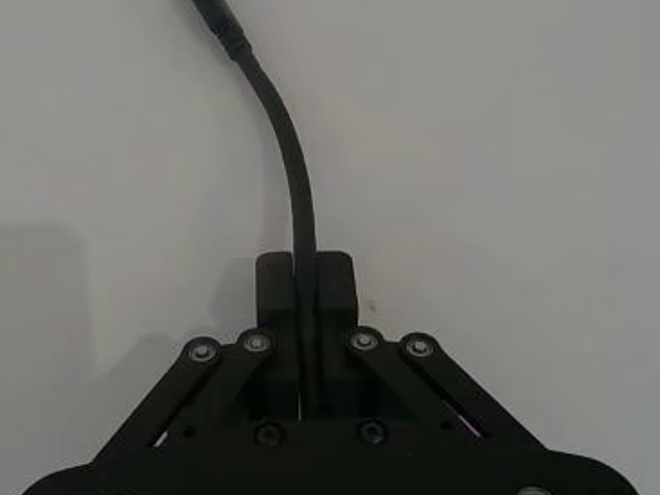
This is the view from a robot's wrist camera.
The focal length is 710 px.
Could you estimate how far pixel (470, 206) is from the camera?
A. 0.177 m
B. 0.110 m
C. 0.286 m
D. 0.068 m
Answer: A
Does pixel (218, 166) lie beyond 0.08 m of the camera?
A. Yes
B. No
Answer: A
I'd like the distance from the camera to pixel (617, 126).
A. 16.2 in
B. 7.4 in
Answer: B
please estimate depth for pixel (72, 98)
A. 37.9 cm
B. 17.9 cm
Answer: B
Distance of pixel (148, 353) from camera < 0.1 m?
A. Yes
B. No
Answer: B
